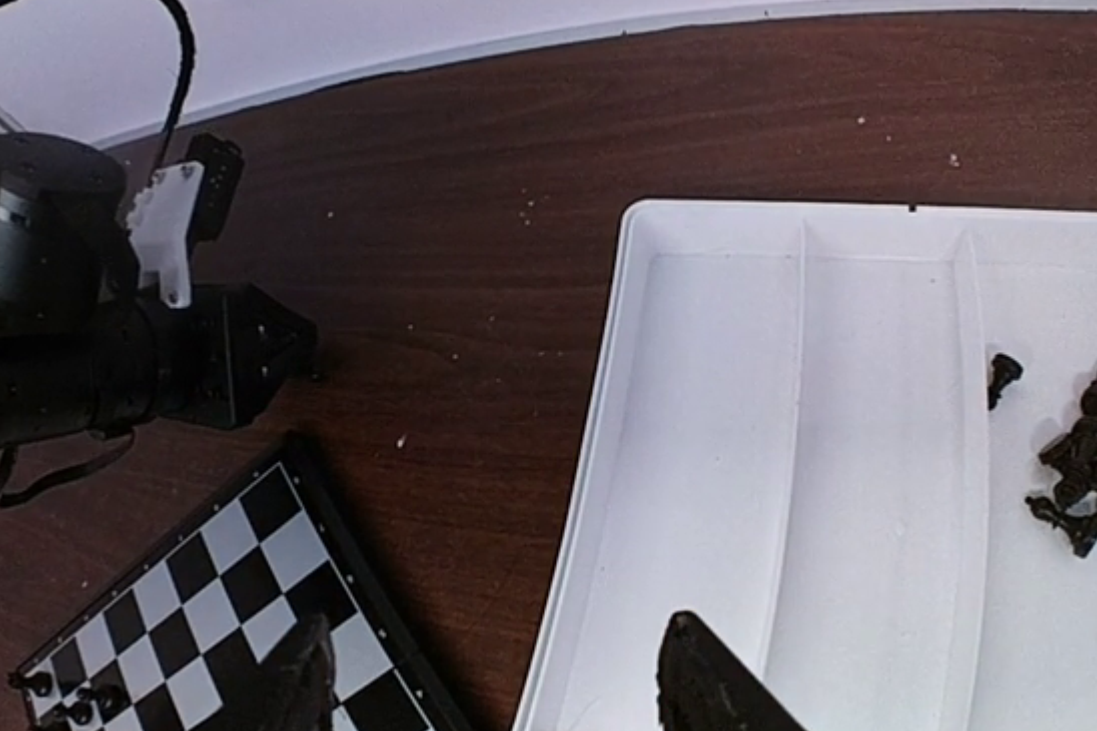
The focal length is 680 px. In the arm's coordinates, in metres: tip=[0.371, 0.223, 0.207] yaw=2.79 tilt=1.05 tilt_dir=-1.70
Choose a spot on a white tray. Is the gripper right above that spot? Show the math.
White tray: at (803, 477)
Going straight down, the gripper lands at: (668, 668)
Error right in the picture ≈ 0.065 m
Error up in the picture ≈ 0.072 m
Picture right, in the arm's axes = (cos(yaw), sin(yaw)) = (cos(2.79), sin(2.79)) = (-0.939, 0.344)
Picture up, in the arm's axes = (-sin(yaw), cos(yaw)) = (-0.344, -0.939)
Move = error right × picture right + error up × picture up = 0.065 × (-0.939, 0.344) + 0.072 × (-0.344, -0.939) = (-0.086, -0.045) m
Target = tip + move = (0.371, 0.223) + (-0.086, -0.045) = (0.285, 0.178) m
Distance to move = √((-0.086)² + (-0.045)²) = 0.097 m
Lined up (within 0.02 m)? 0.097 ≥ 0.02, so no
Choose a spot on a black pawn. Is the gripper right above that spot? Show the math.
Black pawn: at (1007, 371)
Going straight down, the gripper lands at: (668, 668)
Error right in the picture ≈ 0.167 m
Error up in the picture ≈ 0.092 m
Picture right, in the arm's axes = (cos(yaw), sin(yaw)) = (cos(2.79), sin(2.79)) = (-0.939, 0.344)
Picture up, in the arm's axes = (-sin(yaw), cos(yaw)) = (-0.344, -0.939)
Move = error right × picture right + error up × picture up = 0.167 × (-0.939, 0.344) + 0.092 × (-0.344, -0.939) = (-0.188, -0.029) m
Target = tip + move = (0.371, 0.223) + (-0.188, -0.029) = (0.183, 0.194) m
Distance to move = √((-0.188)² + (-0.029)²) = 0.190 m
Lined up (within 0.02 m)? 0.190 ≥ 0.02, so no
